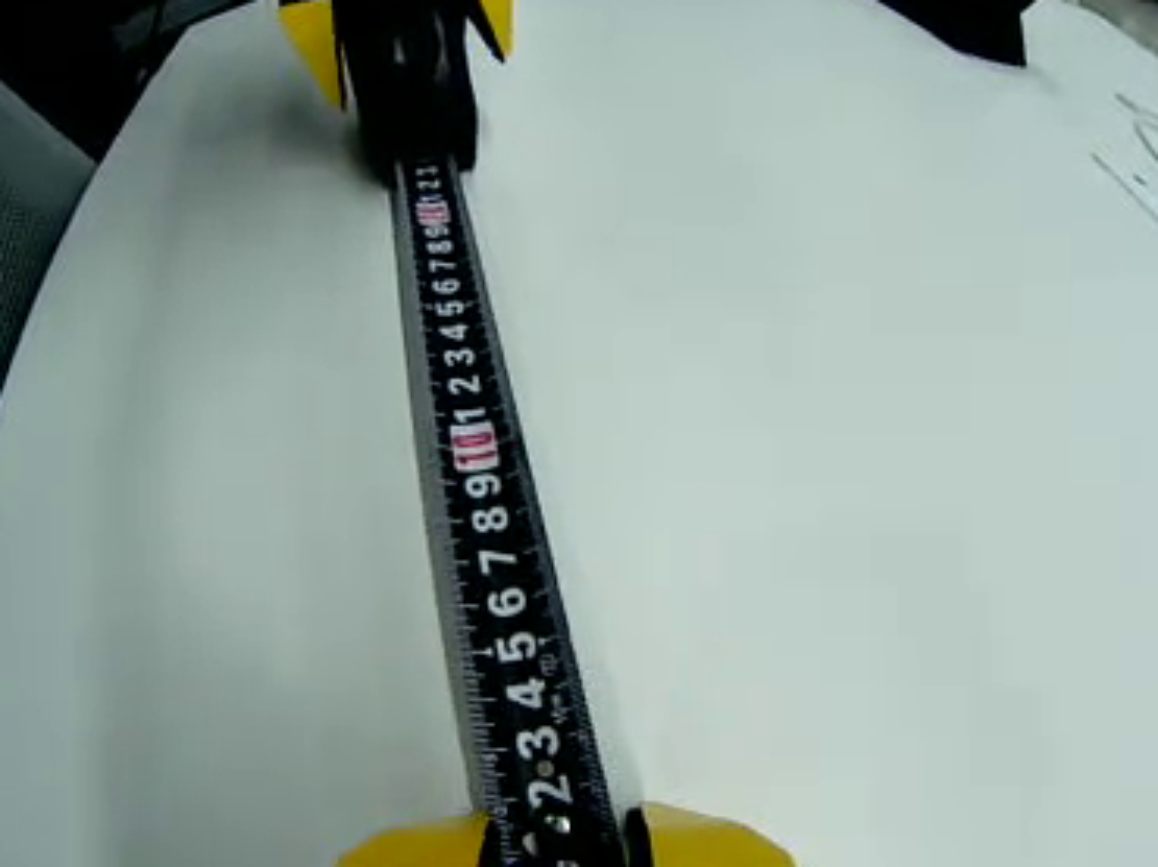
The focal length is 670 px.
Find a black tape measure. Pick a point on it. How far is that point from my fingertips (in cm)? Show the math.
Where the fingertips would meet: pixel (564, 805), depth ≈ 12.5 cm
Black tape measure: pixel (524, 712), depth ≈ 12.9 cm
Forward = object depth - fingertip depth = 12.9 - 12.5 = 0.4 cm
Right of the fingertips ≈ -0.8 cm
Down from the fingertips ≈ -1.9 cm
Distance = sqrt(forward^2 + right^2 + down^2) = sqrt(0.4^2 + (-0.8)^2 + (-1.9)^2) = 2.1 cm
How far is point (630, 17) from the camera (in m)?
0.32
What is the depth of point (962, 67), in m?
0.31
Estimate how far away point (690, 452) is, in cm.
16.9
